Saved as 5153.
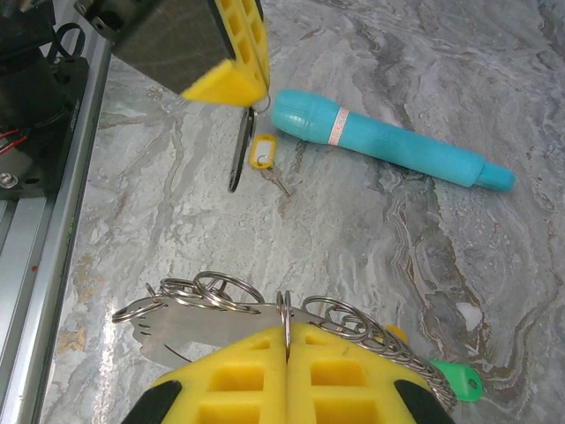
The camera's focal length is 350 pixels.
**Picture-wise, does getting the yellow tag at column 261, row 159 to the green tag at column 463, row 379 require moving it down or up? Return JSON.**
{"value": "down"}

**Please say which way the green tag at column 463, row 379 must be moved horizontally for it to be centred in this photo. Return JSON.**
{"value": "left"}

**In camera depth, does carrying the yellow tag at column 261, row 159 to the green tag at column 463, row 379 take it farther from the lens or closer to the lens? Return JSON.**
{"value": "closer"}

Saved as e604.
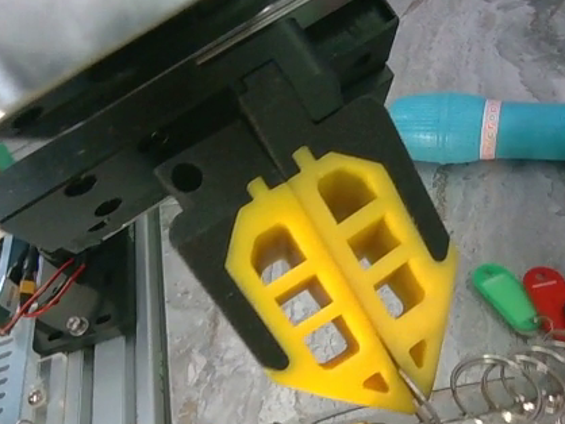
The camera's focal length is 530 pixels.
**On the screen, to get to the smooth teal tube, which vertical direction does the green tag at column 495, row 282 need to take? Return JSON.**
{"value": "up"}

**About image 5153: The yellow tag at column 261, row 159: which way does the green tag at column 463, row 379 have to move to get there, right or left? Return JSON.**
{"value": "left"}

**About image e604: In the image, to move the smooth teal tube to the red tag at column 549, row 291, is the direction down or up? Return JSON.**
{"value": "down"}

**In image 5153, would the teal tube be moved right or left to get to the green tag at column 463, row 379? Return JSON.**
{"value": "right"}

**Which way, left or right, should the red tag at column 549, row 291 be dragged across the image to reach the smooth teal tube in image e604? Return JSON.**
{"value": "left"}

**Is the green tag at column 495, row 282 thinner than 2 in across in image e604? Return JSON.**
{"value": true}

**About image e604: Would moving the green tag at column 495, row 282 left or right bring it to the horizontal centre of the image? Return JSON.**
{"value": "left"}

